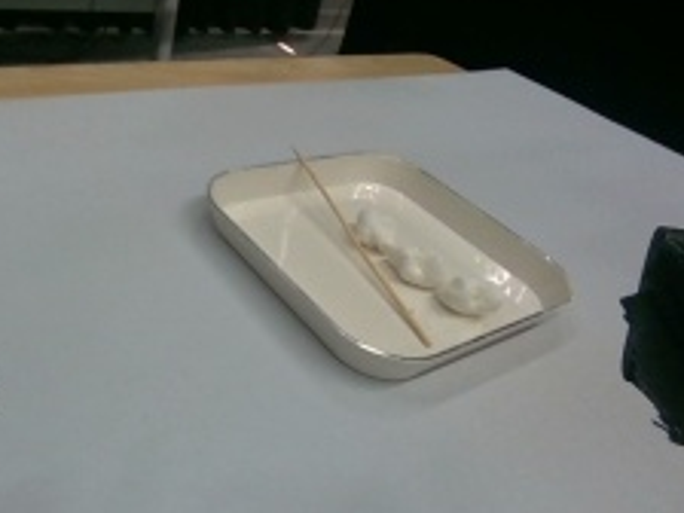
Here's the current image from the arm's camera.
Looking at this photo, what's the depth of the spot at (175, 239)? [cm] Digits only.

31.8

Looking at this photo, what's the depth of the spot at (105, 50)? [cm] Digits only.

195.8

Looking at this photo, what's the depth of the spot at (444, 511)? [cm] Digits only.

23.6

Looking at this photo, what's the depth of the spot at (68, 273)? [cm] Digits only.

27.4

